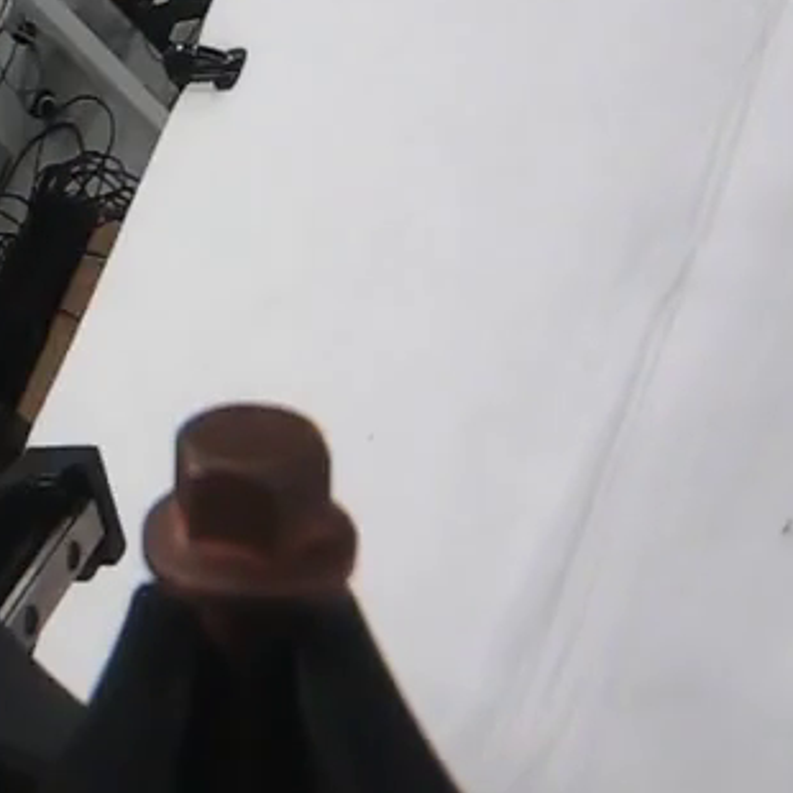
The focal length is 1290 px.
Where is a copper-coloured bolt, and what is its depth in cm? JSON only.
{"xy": [246, 528], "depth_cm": 11.8}
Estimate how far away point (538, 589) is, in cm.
43.4
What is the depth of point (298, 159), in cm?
64.8
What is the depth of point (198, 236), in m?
0.678
